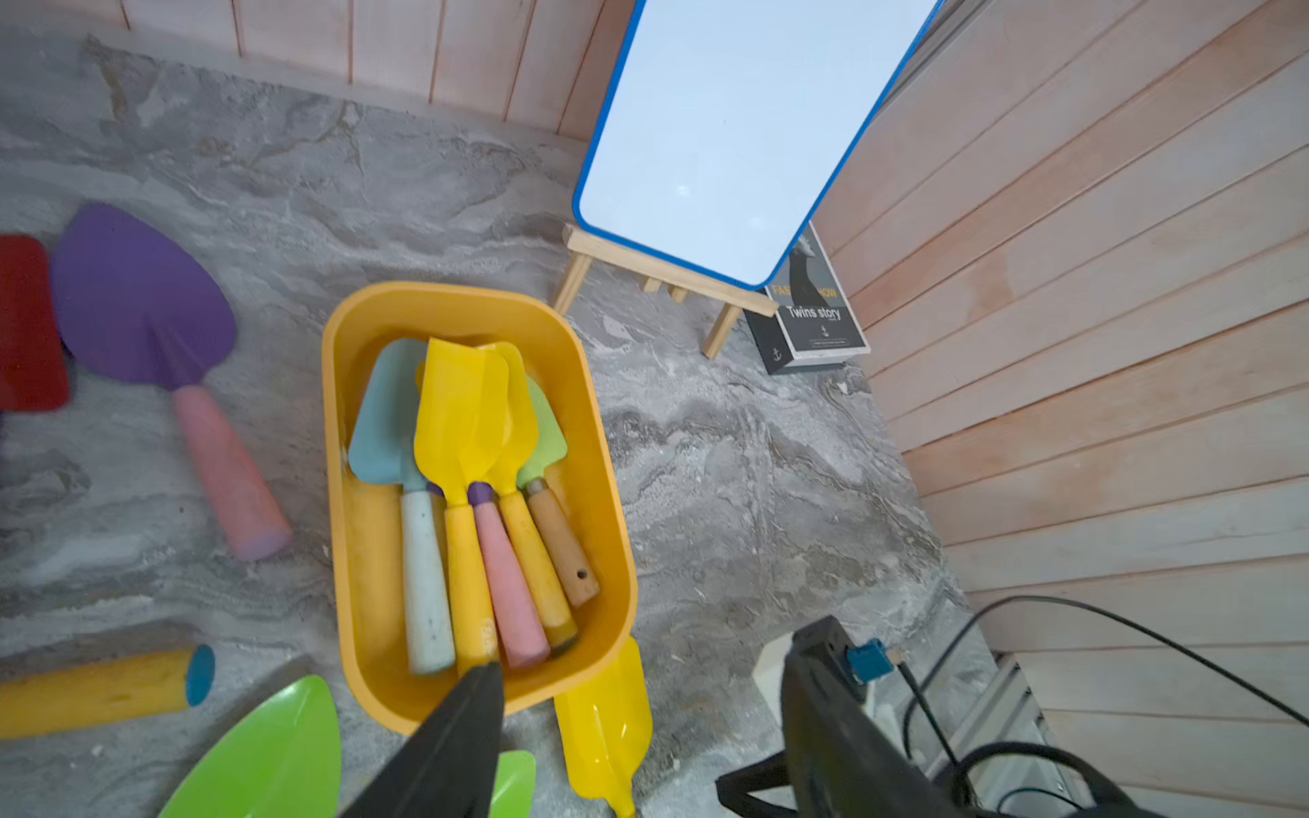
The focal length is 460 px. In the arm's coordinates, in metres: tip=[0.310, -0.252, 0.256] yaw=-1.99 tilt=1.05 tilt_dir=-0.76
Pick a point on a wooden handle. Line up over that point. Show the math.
Wooden handle: at (579, 581)
Spot straight below the gripper: (446, 679)
Error right in the image ≈ 0.069 m
Error up in the image ≈ 0.055 m
Image right, in the arm's axes = (cos(yaw), sin(yaw)) = (cos(-1.99), sin(-1.99)) = (-0.407, -0.913)
Image up, in the arm's axes = (-sin(yaw), cos(yaw)) = (0.913, -0.407)
Move = error right * image right + error up * image up = 0.069 * (-0.407, -0.913) + 0.055 * (0.913, -0.407) = (0.022, -0.085) m
Target = tip + move = (0.310, -0.252) + (0.022, -0.085) = (0.332, -0.337) m
Distance to move = sqrt(0.022^2 + (-0.085)^2) = 0.088 m
Lined up already (within 0.02 m)? 0.088 >= 0.02, so no
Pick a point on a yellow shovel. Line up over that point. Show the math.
Yellow shovel: at (607, 728)
Spot straight below the gripper: (446, 679)
Error right in the image ≈ 0.104 m
Error up in the image ≈ -0.027 m
Image right, in the arm's axes = (cos(yaw), sin(yaw)) = (cos(-1.99), sin(-1.99)) = (-0.407, -0.913)
Image up, in the arm's axes = (-sin(yaw), cos(yaw)) = (0.913, -0.407)
Move = error right * image right + error up * image up = 0.104 * (-0.407, -0.913) + (-0.027) * (0.913, -0.407) = (-0.067, -0.084) m
Target = tip + move = (0.310, -0.252) + (-0.067, -0.084) = (0.243, -0.336) m
Distance to move = sqrt((-0.067)^2 + (-0.084)^2) = 0.107 m
Lined up already (within 0.02 m)? 0.107 >= 0.02, so no
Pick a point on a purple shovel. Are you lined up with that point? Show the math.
Purple shovel: at (147, 325)
Spot straight below the gripper: (446, 679)
Error right in the image ≈ -0.196 m
Error up in the image ≈ 0.168 m
Image right, in the arm's axes = (cos(yaw), sin(yaw)) = (cos(-1.99), sin(-1.99)) = (-0.407, -0.913)
Image up, in the arm's axes = (-sin(yaw), cos(yaw)) = (0.913, -0.407)
Move = error right * image right + error up * image up = -0.196 * (-0.407, -0.913) + 0.168 * (0.913, -0.407) = (0.233, 0.111) m
Target = tip + move = (0.310, -0.252) + (0.233, 0.111) = (0.543, -0.141) m
Distance to move = sqrt(0.233^2 + 0.111^2) = 0.258 m
Lined up (within 0.02 m)? 0.258 >= 0.02, so no
